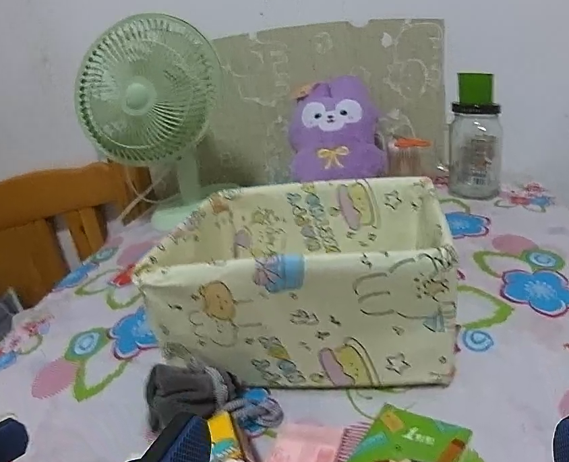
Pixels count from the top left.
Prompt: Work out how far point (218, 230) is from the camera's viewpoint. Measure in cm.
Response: Roughly 36.7 cm

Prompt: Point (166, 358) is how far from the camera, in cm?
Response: Roughly 27.4 cm

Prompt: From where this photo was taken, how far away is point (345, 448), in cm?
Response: Roughly 21.2 cm

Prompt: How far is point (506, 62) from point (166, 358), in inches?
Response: Roughly 26.5 in

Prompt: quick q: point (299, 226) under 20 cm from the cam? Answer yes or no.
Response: No

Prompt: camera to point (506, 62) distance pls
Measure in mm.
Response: Roughly 599 mm

